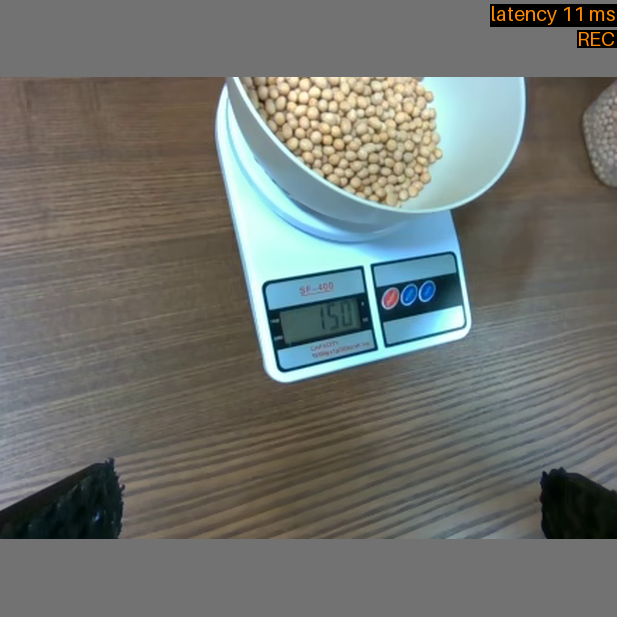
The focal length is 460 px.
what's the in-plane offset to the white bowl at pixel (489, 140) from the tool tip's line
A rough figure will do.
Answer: Right: 0.09 m, then up: 0.06 m.
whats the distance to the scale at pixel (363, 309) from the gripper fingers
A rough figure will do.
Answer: Approx. 0.21 m.
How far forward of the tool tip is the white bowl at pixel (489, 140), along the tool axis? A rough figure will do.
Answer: Approx. 0.21 m.
